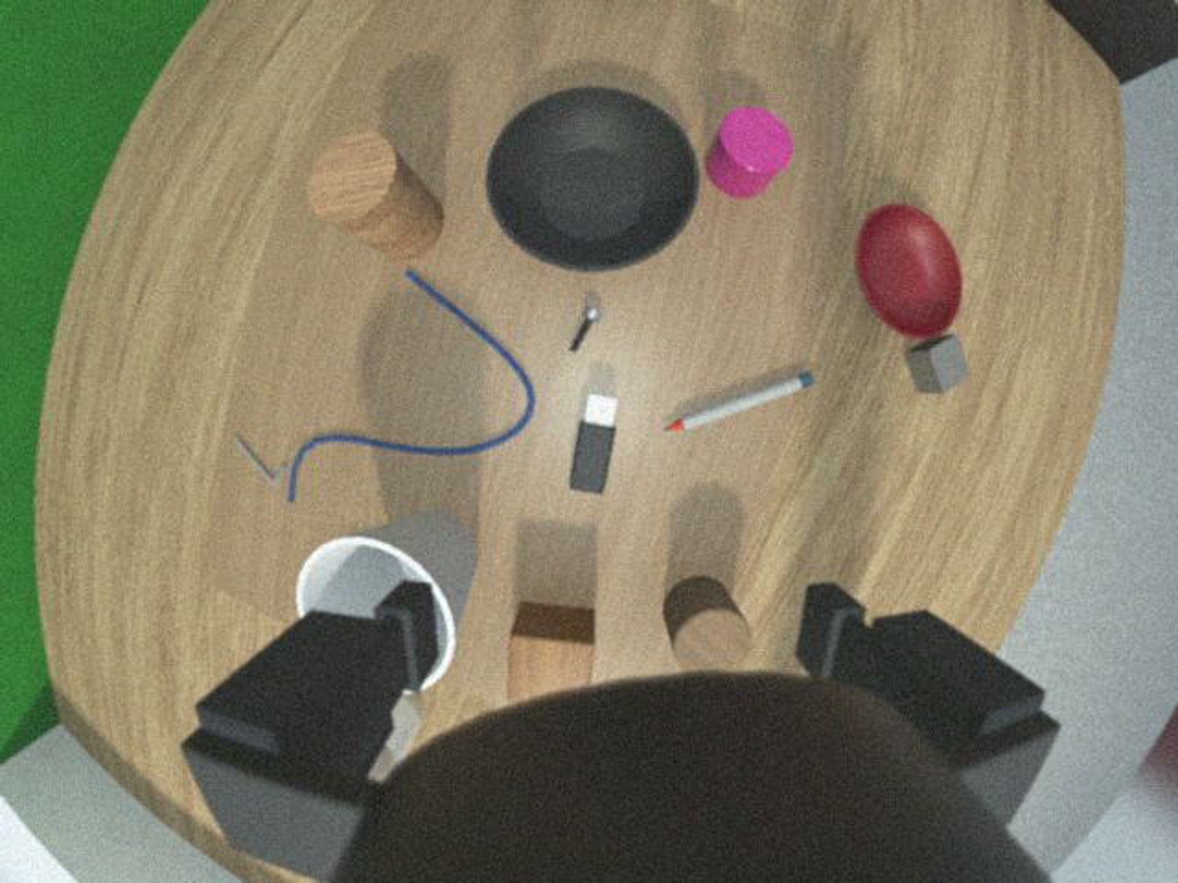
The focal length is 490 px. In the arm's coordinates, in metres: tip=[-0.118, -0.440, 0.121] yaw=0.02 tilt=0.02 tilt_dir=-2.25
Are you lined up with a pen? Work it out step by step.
Pen: pixel (742, 401)
Going straight down, the gripper lands at: (606, 482)
Error right in the image: about 0.082 m
Error up in the image: about 0.053 m
Image right, in the arm's axes = (cos(yaw), sin(yaw)) = (cos(0.02), sin(0.02)) = (1.000, 0.020)
Image up, in the arm's axes = (-sin(yaw), cos(yaw)) = (-0.020, 1.000)
Move = error right * image right + error up * image up = 0.082 * (1.000, 0.020) + 0.053 * (-0.020, 1.000) = (0.081, 0.055) m
New position = tip + move = (-0.118, -0.440) + (0.081, 0.055) = (-0.037, -0.385) m
Distance to move = sqrt(0.081^2 + 0.055^2) = 0.098 m
Lined up (within 0.02 m)? 0.098 >= 0.02, so no
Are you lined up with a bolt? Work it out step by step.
Bolt: pixel (584, 328)
Going straight down, the gripper lands at: (606, 482)
Error right in the image: about -0.015 m
Error up in the image: about 0.095 m
Image right, in the arm's axes = (cos(yaw), sin(yaw)) = (cos(0.02), sin(0.02)) = (1.000, 0.020)
Image up, in the arm's axes = (-sin(yaw), cos(yaw)) = (-0.020, 1.000)
Move = error right * image right + error up * image up = -0.015 * (1.000, 0.020) + 0.095 * (-0.020, 1.000) = (-0.017, 0.095) m
New position = tip + move = (-0.118, -0.440) + (-0.017, 0.095) = (-0.135, -0.345) m
Distance to move = sqrt((-0.017)^2 + 0.095^2) = 0.097 m
Lined up (within 0.02 m)? 0.097 >= 0.02, so no
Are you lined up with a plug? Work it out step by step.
Plug: pixel (593, 446)
Going straight down, the gripper lands at: (606, 482)
Error right in the image: about -0.008 m
Error up in the image: about 0.025 m
Image right, in the arm's axes = (cos(yaw), sin(yaw)) = (cos(0.02), sin(0.02)) = (1.000, 0.020)
Image up, in the arm's axes = (-sin(yaw), cos(yaw)) = (-0.020, 1.000)
Move = error right * image right + error up * image up = -0.008 * (1.000, 0.020) + 0.025 * (-0.020, 1.000) = (-0.009, 0.025) m
New position = tip + move = (-0.118, -0.440) + (-0.009, 0.025) = (-0.127, -0.415) m
Distance to move = sqrt((-0.009)^2 + 0.025^2) = 0.027 m
Lined up (within 0.02 m)? 0.027 >= 0.02, so no
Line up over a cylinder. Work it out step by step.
Cylinder: pixel (705, 626)
Going straight down, the gripper lands at: (606, 482)
Error right in the image: about 0.058 m
Error up in the image: about -0.072 m
Image right, in the arm's axes = (cos(yaw), sin(yaw)) = (cos(0.02), sin(0.02)) = (1.000, 0.020)
Image up, in the arm's axes = (-sin(yaw), cos(yaw)) = (-0.020, 1.000)
Move = error right * image right + error up * image up = 0.058 * (1.000, 0.020) + (-0.072) * (-0.020, 1.000) = (0.059, -0.071) m
New position = tip + move = (-0.118, -0.440) + (0.059, -0.071) = (-0.059, -0.511) m
Distance to move = sqrt(0.059^2 + (-0.071)^2) = 0.092 m
Lined up already (within 0.02 m)? 0.092 >= 0.02, so no
